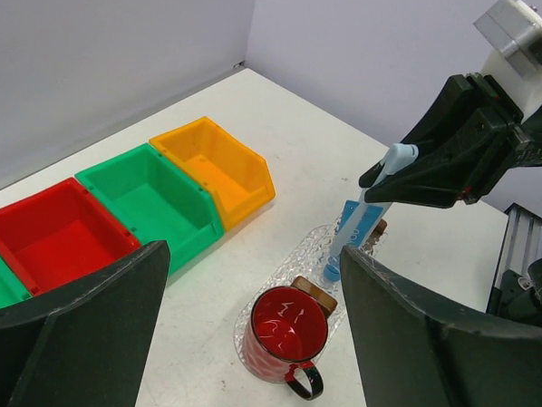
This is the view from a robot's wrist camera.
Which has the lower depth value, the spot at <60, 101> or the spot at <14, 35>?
the spot at <14, 35>
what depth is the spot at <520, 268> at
Somewhere near 657 mm.
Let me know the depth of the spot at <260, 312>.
The depth is 428 mm.
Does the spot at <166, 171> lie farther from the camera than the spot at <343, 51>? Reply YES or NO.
NO.
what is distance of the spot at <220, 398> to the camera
Looks like 404 mm.
